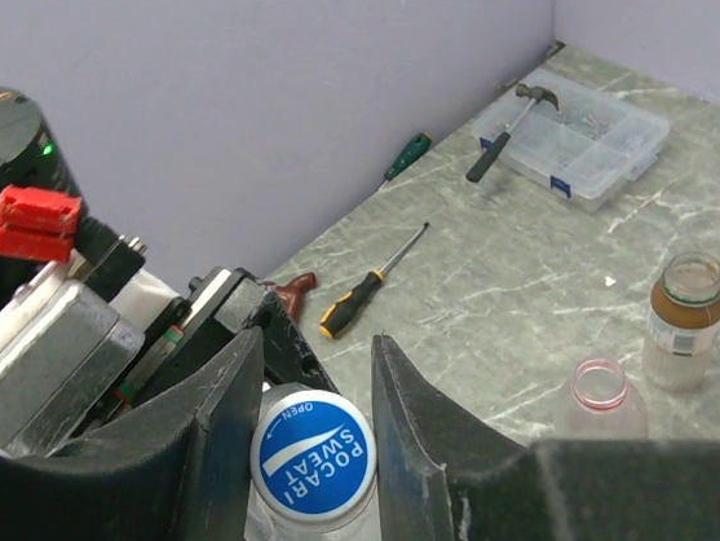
Would nudging the camera rightward bring the bottle at pixel (688, 302) closer to the middle of the view? yes
After rotating the picture a whole turn, is the blue-white cap at pixel (314, 457) on the right or left of the bottle at pixel (688, 302)? left
